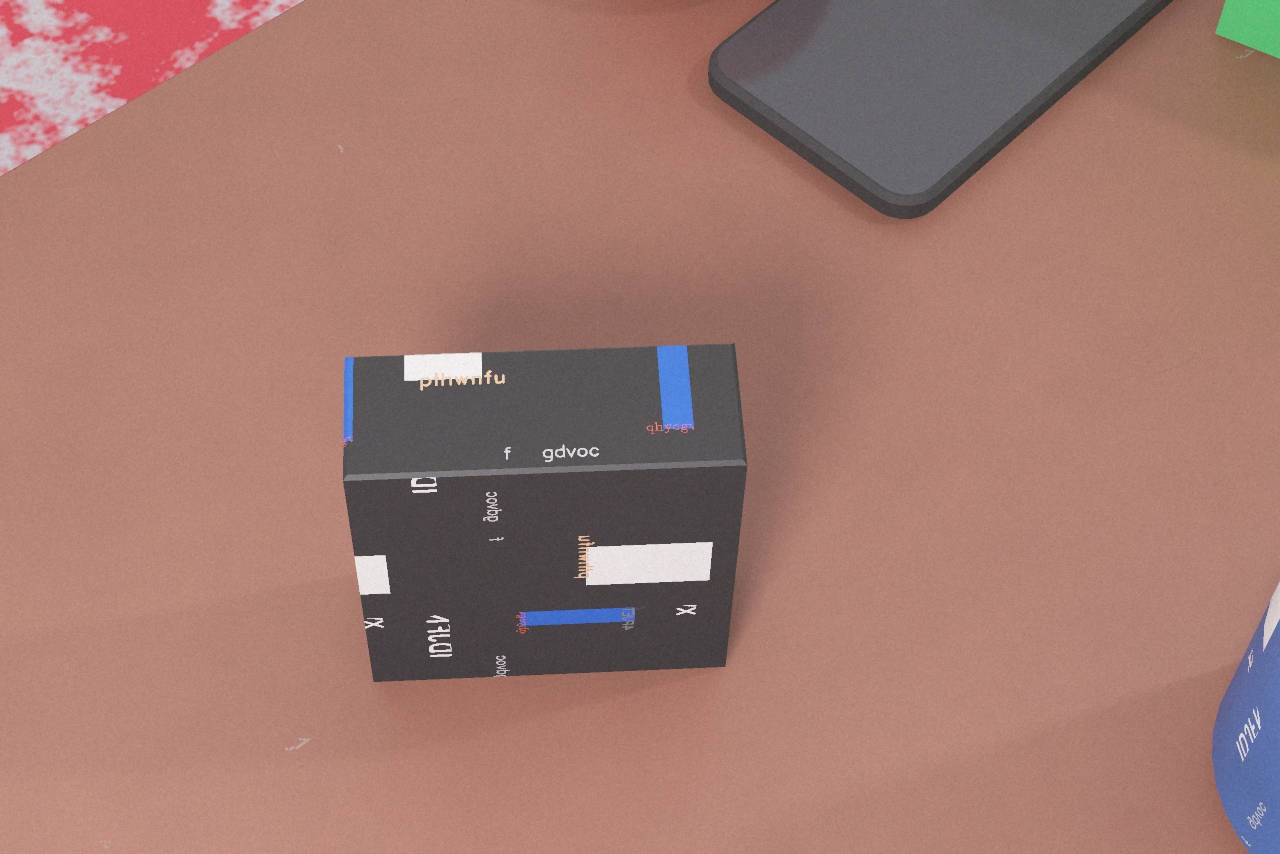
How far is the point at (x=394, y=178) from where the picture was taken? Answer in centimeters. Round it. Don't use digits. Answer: fifty-eight centimetres
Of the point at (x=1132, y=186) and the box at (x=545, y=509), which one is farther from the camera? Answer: the point at (x=1132, y=186)
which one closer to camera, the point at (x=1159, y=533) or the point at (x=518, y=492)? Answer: the point at (x=518, y=492)
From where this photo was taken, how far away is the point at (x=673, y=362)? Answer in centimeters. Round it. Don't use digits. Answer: forty-five centimetres
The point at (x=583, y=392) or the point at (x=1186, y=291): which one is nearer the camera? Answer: the point at (x=583, y=392)
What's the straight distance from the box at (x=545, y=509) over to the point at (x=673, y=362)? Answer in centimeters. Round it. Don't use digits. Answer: four centimetres
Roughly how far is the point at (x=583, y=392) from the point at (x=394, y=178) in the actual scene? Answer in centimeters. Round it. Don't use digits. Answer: fifteen centimetres
